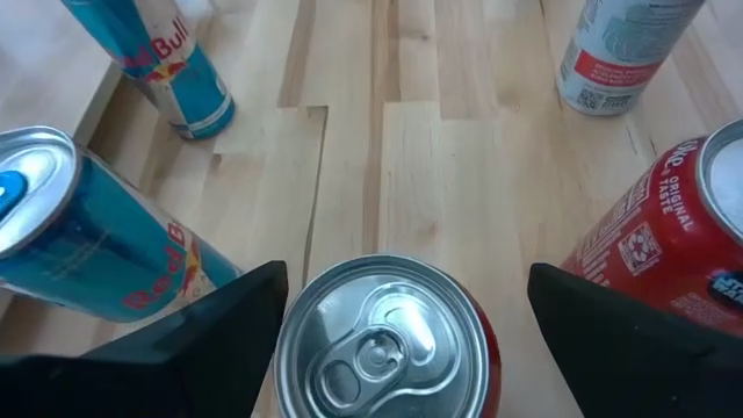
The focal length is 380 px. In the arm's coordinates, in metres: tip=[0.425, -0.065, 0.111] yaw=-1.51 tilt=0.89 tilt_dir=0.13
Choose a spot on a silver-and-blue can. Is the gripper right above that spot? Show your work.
Silver-and-blue can: at (99, 254)
Where the gripper would land: (409, 277)
Error right in the picture ≈ -0.103 m
Error up in the picture ≈ 0.012 m
Picture right, in the arm's axes = (cos(yaw), sin(yaw)) = (cos(-1.51), sin(-1.51)) = (0.061, -0.998)
Picture up, in the arm's axes = (-sin(yaw), cos(yaw)) = (0.998, 0.061)
Move = error right × picture right + error up × picture up = -0.103 × (0.061, -0.998) + 0.012 × (0.998, 0.061) = (0.006, 0.104) m
Goal = tip + move = (0.425, -0.065) + (0.006, 0.104) = (0.431, 0.039) m
Length of the move = √(0.006² + 0.104²) = 0.104 m
Lined up (within 0.02 m)? 0.104 ≥ 0.02, so no
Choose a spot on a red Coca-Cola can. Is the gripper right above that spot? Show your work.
Red Coca-Cola can: at (658, 251)
Where the gripper would land: (409, 277)
Error right in the picture ≈ 0.079 m
Error up in the picture ≈ 0.009 m
Picture right, in the arm's axes = (cos(yaw), sin(yaw)) = (cos(-1.51), sin(-1.51)) = (0.061, -0.998)
Picture up, in the arm's axes = (-sin(yaw), cos(yaw)) = (0.998, 0.061)
Move = error right × picture right + error up × picture up = 0.079 × (0.061, -0.998) + 0.009 × (0.998, 0.061) = (0.014, -0.078) m
Goal = tip + move = (0.425, -0.065) + (0.014, -0.078) = (0.439, -0.143) m
Length of the move = √(0.014² + (-0.078)²) = 0.079 m
Lined up (within 0.02 m)? 0.079 ≥ 0.02, so no
